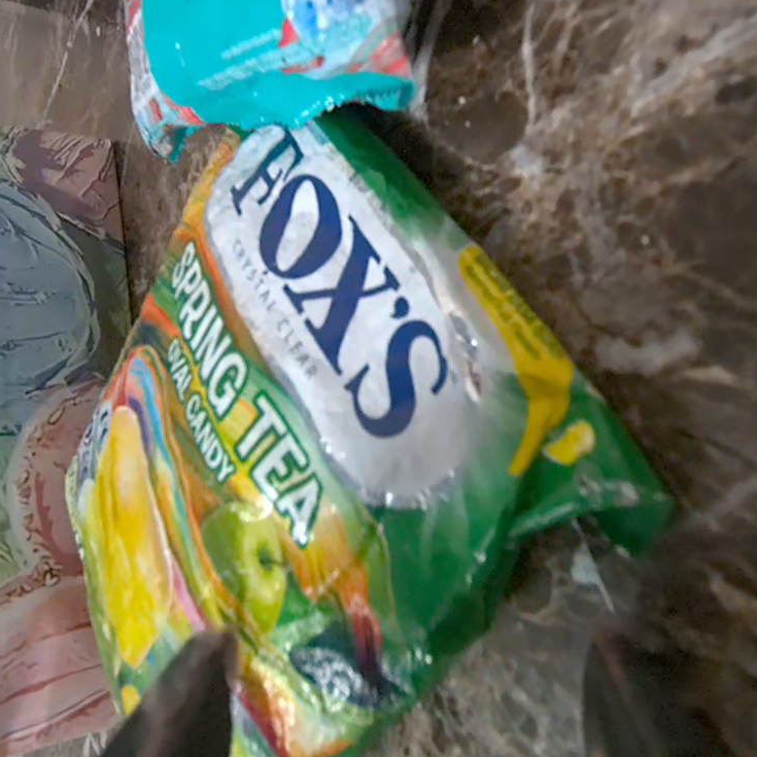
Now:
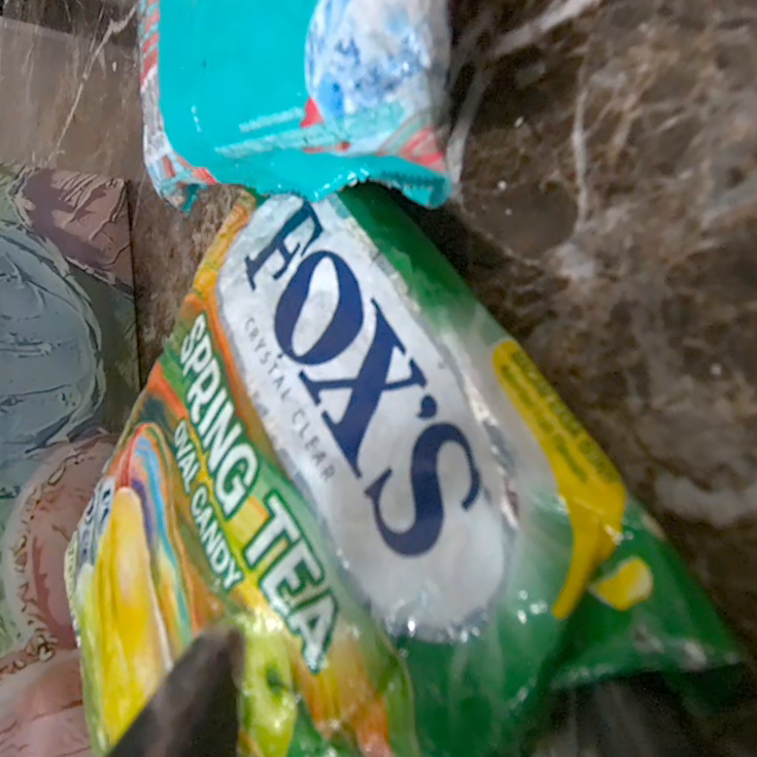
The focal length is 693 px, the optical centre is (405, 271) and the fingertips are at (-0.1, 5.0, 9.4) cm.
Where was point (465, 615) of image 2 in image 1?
[435, 483]
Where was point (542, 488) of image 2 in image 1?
[501, 368]
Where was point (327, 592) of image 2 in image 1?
[311, 476]
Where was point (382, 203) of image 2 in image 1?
[357, 128]
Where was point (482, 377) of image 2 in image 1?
[449, 277]
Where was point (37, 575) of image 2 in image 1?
[40, 507]
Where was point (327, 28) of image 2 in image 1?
out of view
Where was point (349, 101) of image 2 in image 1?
[322, 16]
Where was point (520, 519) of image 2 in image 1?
[482, 395]
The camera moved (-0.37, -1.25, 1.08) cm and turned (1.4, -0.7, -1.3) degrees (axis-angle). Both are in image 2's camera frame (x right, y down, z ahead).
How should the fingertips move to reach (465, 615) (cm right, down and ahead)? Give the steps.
In image 1: (435, 483)
Lens distortion: small
Corrected for the turn = (435, 483) rotated by (-1.4, 0.7, 1.3) degrees = (439, 503)
Disparity in y = 503 − 615 = -112 px
Pixels from centre = 503 − 271 = 232 px
Depth = (focal length × move down − pixels from centre × move ahead) ÷ disparity = (693 × (-1.25) − 232 × 1.08) ÷ (-112) = (-866.25 − 250.56) ÷ (-112) = -1116.81 ÷ (-112) = 10.0 cm
Right of the camera ≈ 0.9 cm
Down from the camera ≈ 4.6 cm
From the fingertips = (right, down, depth) − fingertips = (0.9, 4.6, 10.0) − (-0.1, 5.0, 9.4) = (1.0, -0.4, 0.6) cm
Between the fingers? maybe
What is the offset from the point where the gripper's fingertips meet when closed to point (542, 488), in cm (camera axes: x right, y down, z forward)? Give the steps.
In image 1: (501, 368)
Lens distortion: small
Corrected for the turn = (501, 368) rotated by (-1.4, 0.7, 1.3) degrees = (508, 388)
Disparity in y = 388 − 488 = -100 px
Pixels from centre = 388 − 271 = 117 px
Depth = (focal length × move down − pixels from centre × move ahead) ÷ disparity = (693 × (-1.25) − 117 × 1.08) ÷ (-100) = (-866.25 − 126.36) ÷ (-100) = -992.61 ÷ (-100) = 9.9 cm
Right of the camera ≈ 2.0 cm
Down from the camera ≈ 2.9 cm
From the fingertips = (right, down, depth) − fingertips = (2.0, 2.9, 9.9) − (-0.1, 5.0, 9.4) = (2.1, -2.1, 0.5) cm
Between the fingers? maybe
